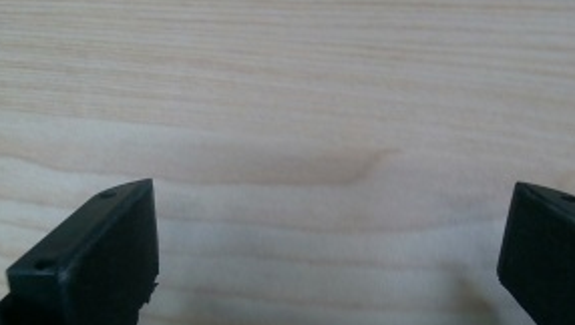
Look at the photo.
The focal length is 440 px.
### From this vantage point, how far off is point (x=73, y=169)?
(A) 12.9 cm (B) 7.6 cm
A

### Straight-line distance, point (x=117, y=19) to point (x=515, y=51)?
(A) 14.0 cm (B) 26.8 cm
A

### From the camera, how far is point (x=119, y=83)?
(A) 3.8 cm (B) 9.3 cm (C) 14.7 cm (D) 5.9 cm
C

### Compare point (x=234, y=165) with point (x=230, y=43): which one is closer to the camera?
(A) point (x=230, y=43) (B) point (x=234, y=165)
B

